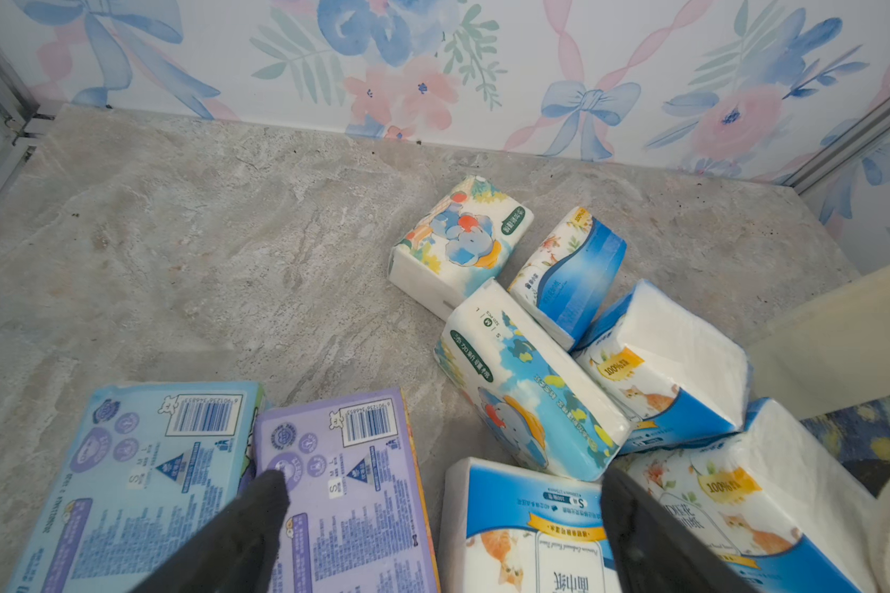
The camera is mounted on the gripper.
Lateral offset, tool tip to the cat-print pack at (528,530)?
A: 0.05 meters left
B: 0.05 meters right
B: 0.05 meters right
The lavender pack at (344,480) is on the left or the right of the end effector?
A: left
B: right
A: left
Give the along-axis distance from the fingertip plane to the lavender pack at (344,480).
A: 0.15 meters
B: 0.08 meters
C: 0.27 meters
B: 0.08 meters
How far forward along the approach axis does the pale blue pack at (145,469) sit relative to the gripper's fingertips?
A: 0.03 meters
B: 0.07 meters
B: 0.07 meters
Could you work out how far sideways the hand has to go to line up with the pale blue pack at (145,469)?
A: 0.17 meters left
B: 0.17 meters right
A: 0.17 meters left
What's the forward offset of the cat-print pack at (528,530) from the fingertips along the tool axis?
A: 0.12 meters
B: 0.07 meters
B: 0.07 meters
